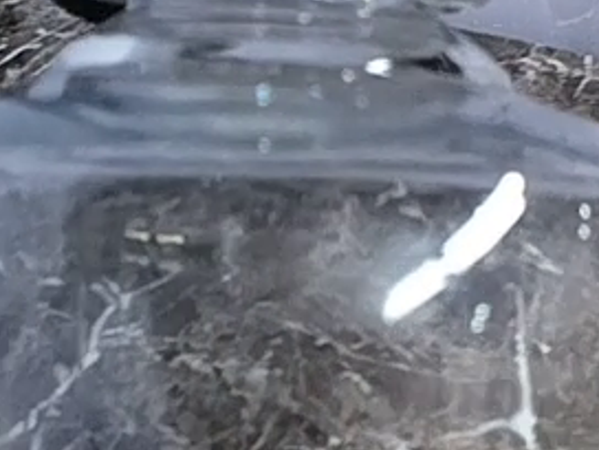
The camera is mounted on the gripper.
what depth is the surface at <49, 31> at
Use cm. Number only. 63
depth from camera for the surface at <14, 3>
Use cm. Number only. 68
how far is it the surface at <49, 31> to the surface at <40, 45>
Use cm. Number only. 3
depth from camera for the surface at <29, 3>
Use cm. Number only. 68
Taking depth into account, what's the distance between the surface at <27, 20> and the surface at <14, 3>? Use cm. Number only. 5
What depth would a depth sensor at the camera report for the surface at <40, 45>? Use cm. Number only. 61
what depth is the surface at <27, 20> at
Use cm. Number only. 65
